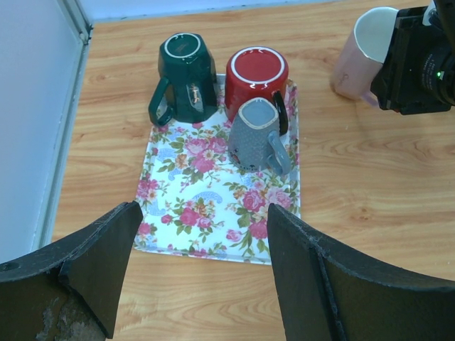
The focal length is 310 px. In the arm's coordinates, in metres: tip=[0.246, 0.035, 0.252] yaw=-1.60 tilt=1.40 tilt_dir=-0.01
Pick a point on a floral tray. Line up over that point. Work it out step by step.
Floral tray: pixel (204, 200)
Where the gripper would land: (221, 288)
Error right in the image ≈ -0.020 m
Error up in the image ≈ 0.111 m
Image right, in the arm's axes = (cos(yaw), sin(yaw)) = (cos(-1.60), sin(-1.60)) = (-0.029, -1.000)
Image up, in the arm's axes = (-sin(yaw), cos(yaw)) = (1.000, -0.029)
Move = error right × image right + error up × image up = -0.020 × (-0.029, -1.000) + 0.111 × (1.000, -0.029) = (0.112, 0.017) m
Goal = tip + move = (0.246, 0.035) + (0.112, 0.017) = (0.358, 0.052) m
Distance to move = √(0.112² + 0.017²) = 0.113 m
Lined up before moving (within 0.02 m)? 0.113 ≥ 0.02, so no
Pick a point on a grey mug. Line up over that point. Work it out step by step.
Grey mug: pixel (256, 148)
Where the gripper would land: (221, 288)
Error right in the image ≈ 0.050 m
Error up in the image ≈ 0.155 m
Image right, in the arm's axes = (cos(yaw), sin(yaw)) = (cos(-1.60), sin(-1.60)) = (-0.029, -1.000)
Image up, in the arm's axes = (-sin(yaw), cos(yaw)) = (1.000, -0.029)
Move = error right × image right + error up × image up = 0.050 × (-0.029, -1.000) + 0.155 × (1.000, -0.029) = (0.154, -0.054) m
Goal = tip + move = (0.246, 0.035) + (0.154, -0.054) = (0.400, -0.019) m
Distance to move = √(0.154² + (-0.054)²) = 0.163 m
Lined up before moving (within 0.02 m)? 0.163 ≥ 0.02, so no
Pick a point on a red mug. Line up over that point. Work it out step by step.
Red mug: pixel (256, 67)
Where the gripper would land: (221, 288)
Error right in the image ≈ 0.056 m
Error up in the image ≈ 0.261 m
Image right, in the arm's axes = (cos(yaw), sin(yaw)) = (cos(-1.60), sin(-1.60)) = (-0.029, -1.000)
Image up, in the arm's axes = (-sin(yaw), cos(yaw)) = (1.000, -0.029)
Move = error right × image right + error up × image up = 0.056 × (-0.029, -1.000) + 0.261 × (1.000, -0.029) = (0.259, -0.064) m
Goal = tip + move = (0.246, 0.035) + (0.259, -0.064) = (0.505, -0.029) m
Distance to move = √(0.259² + (-0.064)²) = 0.267 m
Lined up before moving (within 0.02 m)? 0.267 ≥ 0.02, so no
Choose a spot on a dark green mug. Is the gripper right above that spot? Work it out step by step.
Dark green mug: pixel (185, 90)
Where the gripper would land: (221, 288)
Error right in the image ≈ -0.040 m
Error up in the image ≈ 0.246 m
Image right, in the arm's axes = (cos(yaw), sin(yaw)) = (cos(-1.60), sin(-1.60)) = (-0.029, -1.000)
Image up, in the arm's axes = (-sin(yaw), cos(yaw)) = (1.000, -0.029)
Move = error right × image right + error up × image up = -0.040 × (-0.029, -1.000) + 0.246 × (1.000, -0.029) = (0.247, 0.033) m
Goal = tip + move = (0.246, 0.035) + (0.247, 0.033) = (0.493, 0.068) m
Distance to move = √(0.247² + 0.033²) = 0.249 m
Lined up (within 0.02 m)? 0.249 ≥ 0.02, so no
